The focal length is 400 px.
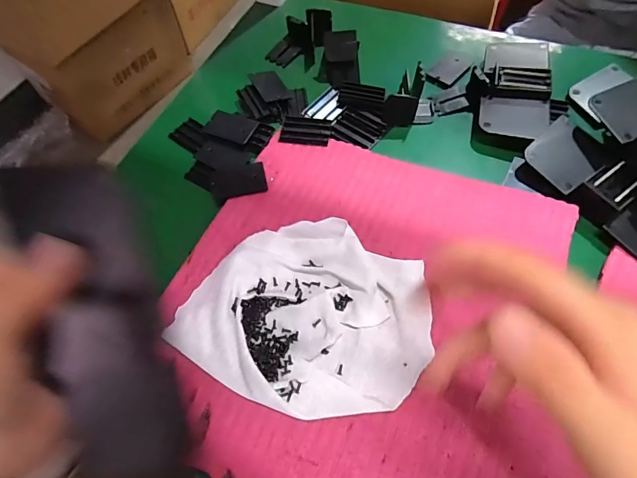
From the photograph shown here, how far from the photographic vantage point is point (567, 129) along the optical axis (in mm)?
402

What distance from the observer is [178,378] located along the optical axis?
316 millimetres

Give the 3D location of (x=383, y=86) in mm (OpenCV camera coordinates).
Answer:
(78, -183, 478)

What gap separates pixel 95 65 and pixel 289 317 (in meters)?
1.192

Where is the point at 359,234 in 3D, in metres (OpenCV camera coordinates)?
(0.038, -0.004, 0.373)

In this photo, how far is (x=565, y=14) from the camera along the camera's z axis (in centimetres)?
76.2

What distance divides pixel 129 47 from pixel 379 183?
1210 mm

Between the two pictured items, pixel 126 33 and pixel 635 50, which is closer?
pixel 635 50

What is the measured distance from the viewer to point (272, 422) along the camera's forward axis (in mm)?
298

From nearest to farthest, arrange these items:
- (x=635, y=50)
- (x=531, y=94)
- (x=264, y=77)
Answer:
(x=531, y=94) < (x=264, y=77) < (x=635, y=50)

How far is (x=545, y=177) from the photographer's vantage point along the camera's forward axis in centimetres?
38.7

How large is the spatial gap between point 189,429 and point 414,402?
17.0 centimetres

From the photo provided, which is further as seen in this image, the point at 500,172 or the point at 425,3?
the point at 425,3

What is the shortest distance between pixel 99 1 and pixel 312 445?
52.85 inches

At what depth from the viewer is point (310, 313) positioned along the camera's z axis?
0.334 metres

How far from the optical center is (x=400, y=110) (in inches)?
17.35

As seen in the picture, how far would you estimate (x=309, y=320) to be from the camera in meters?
0.331

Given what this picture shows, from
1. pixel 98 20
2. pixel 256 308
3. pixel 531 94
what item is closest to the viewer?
pixel 256 308

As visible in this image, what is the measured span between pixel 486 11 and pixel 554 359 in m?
1.346

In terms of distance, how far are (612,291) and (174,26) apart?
5.105 feet

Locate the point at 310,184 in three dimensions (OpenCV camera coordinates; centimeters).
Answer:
(-0.9, -5.5, 40.8)

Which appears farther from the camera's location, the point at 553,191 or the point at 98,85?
the point at 98,85

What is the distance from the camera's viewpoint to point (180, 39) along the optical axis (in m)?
1.496
